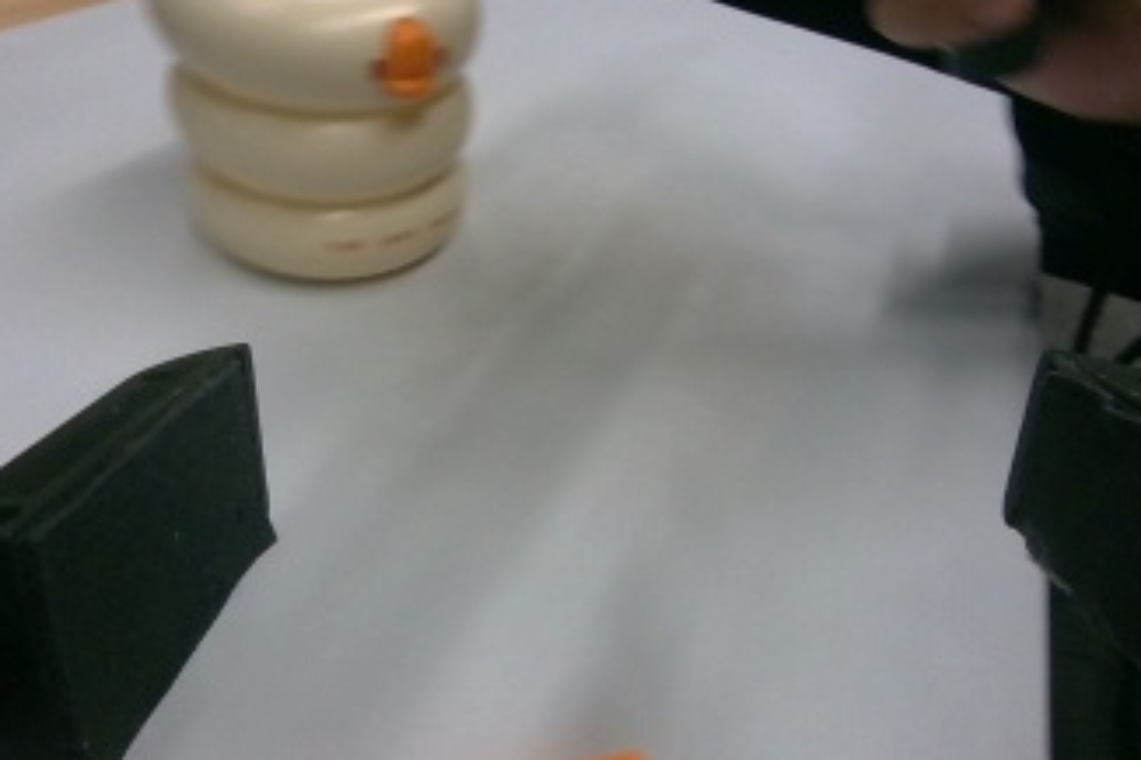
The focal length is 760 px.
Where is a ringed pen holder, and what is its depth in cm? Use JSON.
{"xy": [320, 92], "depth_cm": 21.9}
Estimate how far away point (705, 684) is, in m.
0.187
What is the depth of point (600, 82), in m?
0.435
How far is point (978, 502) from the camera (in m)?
0.245
